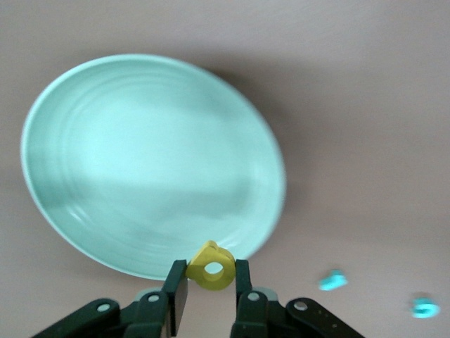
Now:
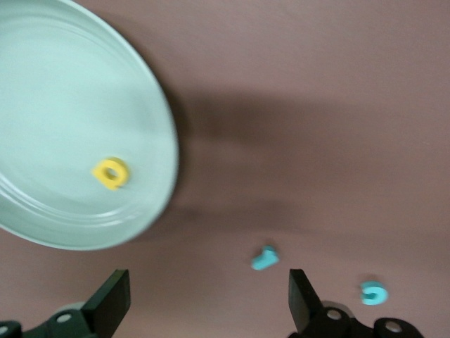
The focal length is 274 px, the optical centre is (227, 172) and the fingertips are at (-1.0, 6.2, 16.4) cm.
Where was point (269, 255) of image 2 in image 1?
[337, 278]
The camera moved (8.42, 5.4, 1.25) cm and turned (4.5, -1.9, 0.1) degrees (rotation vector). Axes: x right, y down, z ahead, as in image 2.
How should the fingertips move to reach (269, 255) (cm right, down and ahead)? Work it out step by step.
In image 1: (337, 278)
Lens distortion: small
With the camera's turn undone = (337, 278) rotated by (-4.5, 1.9, -0.1) degrees = (352, 305)
Parallax in x = 352 - 269 = 83 px
Pixels from centre = 352 - 227 = 125 px
Depth = (focal length * move right - pixels from centre * move ahead) / parallax = (274 * 8.42 - 125 * 1.25) / 83 = (2307.08 - 156.25) / 83 = 2150.83 / 83 = 25.9 cm
Right of the camera = (x - centre x) * depth / focal length = (269 - 227) * 25.9 / 274 = 4.0 cm
Down from the camera = (y - centre y) * depth / focal length = (255 - 172) * 25.9 / 274 = 7.8 cm
Offset = (right, down, depth) - fingertips = (4.0, 7.8, 25.9) - (-1.0, 6.2, 16.4) = (5.0, 1.6, 9.5) cm
Between the fingers? no
